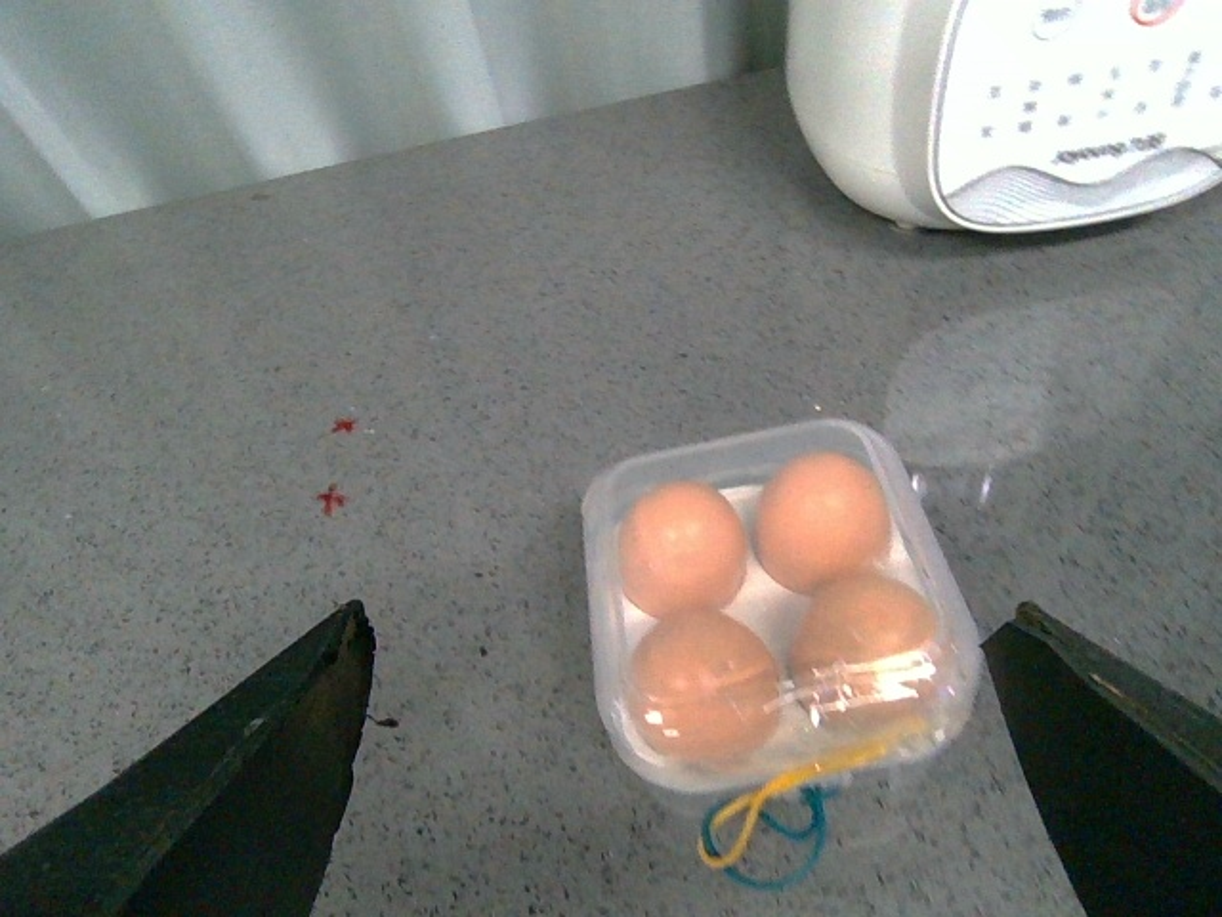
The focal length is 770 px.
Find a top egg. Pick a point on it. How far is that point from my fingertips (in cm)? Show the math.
Where the fingertips would meet: at (676, 631), depth: about 10.2 cm
Top egg: at (684, 549), depth: about 22.2 cm
Forward = object depth - fingertip depth = 22.2 - 10.2 = 12.0 cm
Right of the fingertips: about 1.3 cm
Down from the fingertips: about 0.2 cm
Straight-line distance = sqrt(forward^2 + right^2 + down^2) = sqrt(12.0^2 + 1.3^2 + 0.2^2) = 12.1 cm
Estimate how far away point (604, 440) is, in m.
0.33
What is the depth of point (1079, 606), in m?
0.25
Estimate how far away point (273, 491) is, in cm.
34.7
